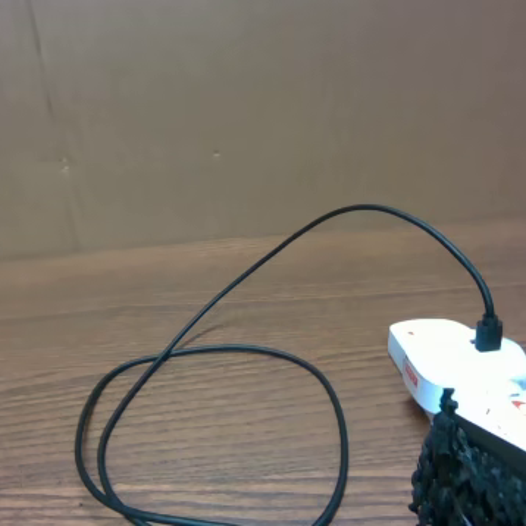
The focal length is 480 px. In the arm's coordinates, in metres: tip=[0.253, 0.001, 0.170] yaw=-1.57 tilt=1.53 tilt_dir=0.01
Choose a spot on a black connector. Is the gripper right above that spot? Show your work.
Black connector: at (488, 334)
Spot straight below the gripper: below the image
Error right in the image ≈ 0.167 m
Error up in the image ≈ 0.171 m
Image right, in the arm's axes = (cos(yaw), sin(yaw)) = (cos(-1.57), sin(-1.57)) = (0.001, -1.000)
Image up, in the arm's axes = (-sin(yaw), cos(yaw)) = (1.000, 0.001)
Move = error right × image right + error up × image up = 0.167 × (0.001, -1.000) + 0.171 × (1.000, 0.001) = (0.171, -0.167) m
Target = tip + move = (0.253, 0.001) + (0.171, -0.167) = (0.424, -0.166) m
Length of the move = √(0.171² + (-0.167)²) = 0.239 m
Lined up (within 0.02 m)? 0.239 ≥ 0.02, so no
